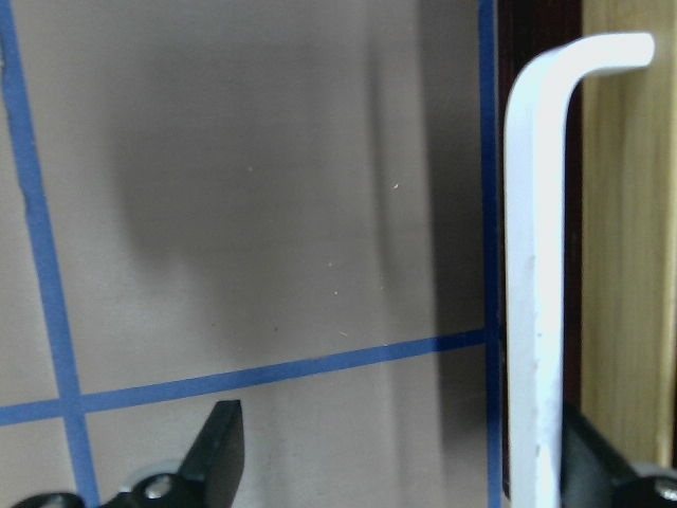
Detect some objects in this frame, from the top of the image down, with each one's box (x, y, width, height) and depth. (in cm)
wooden board: [582, 0, 95, 466], 14.5 cm
white curved handle: [505, 33, 149, 475], 12.9 cm

